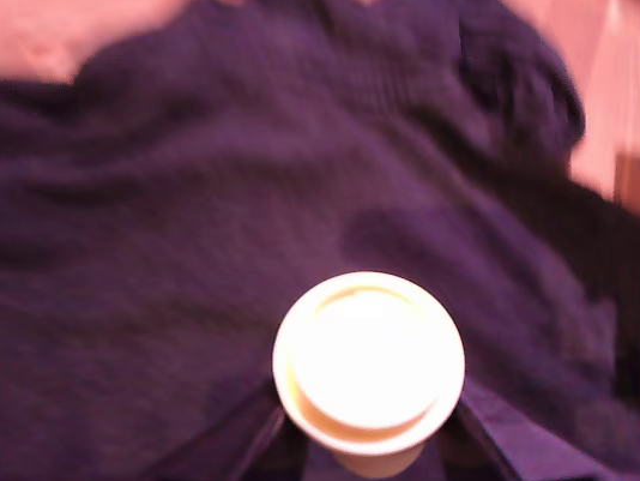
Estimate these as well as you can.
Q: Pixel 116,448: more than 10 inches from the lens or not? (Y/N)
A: N
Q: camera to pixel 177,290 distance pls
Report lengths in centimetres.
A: 24.9 centimetres or so.
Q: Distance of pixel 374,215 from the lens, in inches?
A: I'd say 10.5 inches.
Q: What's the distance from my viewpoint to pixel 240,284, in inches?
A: The camera is 9.9 inches from pixel 240,284.
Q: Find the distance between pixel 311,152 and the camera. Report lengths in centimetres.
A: Pixel 311,152 sits about 27.4 centimetres away.
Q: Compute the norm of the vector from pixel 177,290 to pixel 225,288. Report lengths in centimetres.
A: About 2.1 centimetres.
